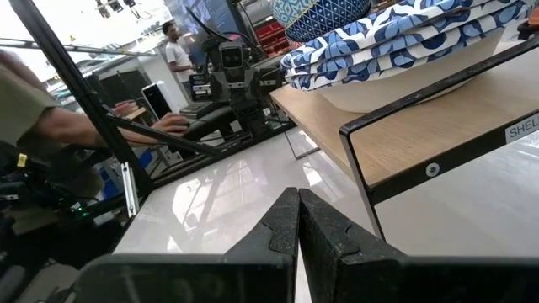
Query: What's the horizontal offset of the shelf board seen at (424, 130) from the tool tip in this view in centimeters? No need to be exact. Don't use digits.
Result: Right by eight centimetres
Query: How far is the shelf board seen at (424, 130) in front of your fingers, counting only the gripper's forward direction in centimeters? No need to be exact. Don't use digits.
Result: Six centimetres
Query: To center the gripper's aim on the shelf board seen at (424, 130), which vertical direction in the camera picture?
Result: Up
